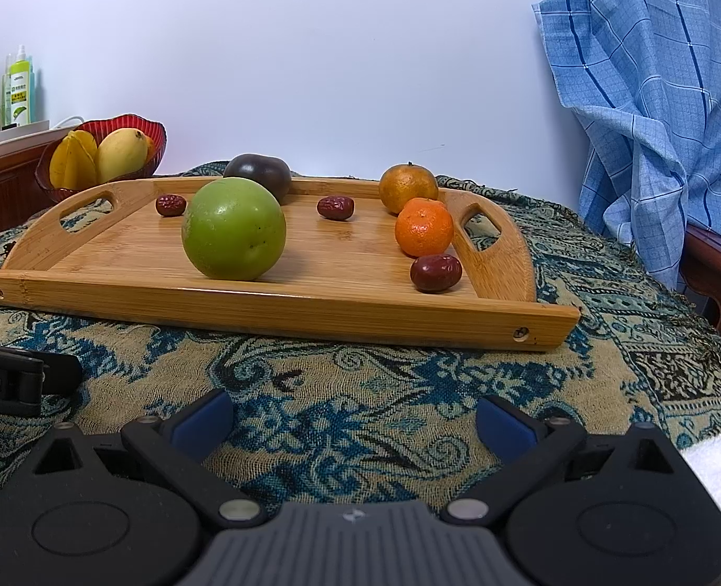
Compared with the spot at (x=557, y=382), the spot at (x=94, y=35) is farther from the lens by 37.2 cm.
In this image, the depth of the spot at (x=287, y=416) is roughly 14.9 cm.
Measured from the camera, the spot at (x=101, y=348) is 17.1 cm away.
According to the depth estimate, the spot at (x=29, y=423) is 12.3 cm from the camera.
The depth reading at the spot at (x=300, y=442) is 13.9 cm.
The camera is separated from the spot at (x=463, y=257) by 27.0 cm.
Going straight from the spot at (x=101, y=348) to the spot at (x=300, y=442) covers 12.1 cm.
